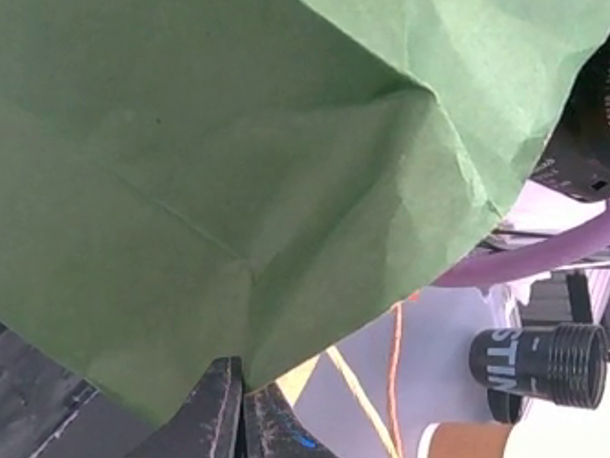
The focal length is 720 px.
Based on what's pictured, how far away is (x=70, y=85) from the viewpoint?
0.12m

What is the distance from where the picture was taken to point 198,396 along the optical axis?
0.12 m

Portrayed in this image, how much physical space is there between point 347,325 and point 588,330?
2.371ft

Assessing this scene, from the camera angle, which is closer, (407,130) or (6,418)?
(407,130)

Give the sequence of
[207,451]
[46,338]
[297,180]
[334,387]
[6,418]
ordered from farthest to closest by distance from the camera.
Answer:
1. [334,387]
2. [6,418]
3. [46,338]
4. [297,180]
5. [207,451]

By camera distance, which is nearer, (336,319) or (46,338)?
(336,319)

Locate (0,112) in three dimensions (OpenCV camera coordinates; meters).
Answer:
(-0.055, -0.021, 0.128)

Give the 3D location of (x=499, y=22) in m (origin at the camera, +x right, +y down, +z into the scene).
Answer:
(0.029, -0.030, 0.112)

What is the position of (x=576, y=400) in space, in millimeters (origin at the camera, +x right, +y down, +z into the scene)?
(282, 179, 757)

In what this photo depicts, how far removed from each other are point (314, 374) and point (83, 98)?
0.46m

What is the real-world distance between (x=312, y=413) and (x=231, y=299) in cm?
44.4

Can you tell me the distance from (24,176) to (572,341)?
72.1 cm

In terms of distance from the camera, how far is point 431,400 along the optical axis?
72.7 cm

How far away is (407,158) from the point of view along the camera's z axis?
10.3 centimetres

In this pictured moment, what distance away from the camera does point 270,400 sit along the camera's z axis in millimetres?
115

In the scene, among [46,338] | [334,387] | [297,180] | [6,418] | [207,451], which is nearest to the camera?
[207,451]

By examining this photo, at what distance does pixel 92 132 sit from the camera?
123 millimetres

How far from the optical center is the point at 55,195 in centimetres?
13.1

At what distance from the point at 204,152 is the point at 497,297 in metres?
0.81

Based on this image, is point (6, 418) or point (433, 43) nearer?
point (433, 43)

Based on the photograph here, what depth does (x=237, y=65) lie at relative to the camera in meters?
0.11

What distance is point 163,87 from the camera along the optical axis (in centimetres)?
11.5

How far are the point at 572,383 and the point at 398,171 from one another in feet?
2.36
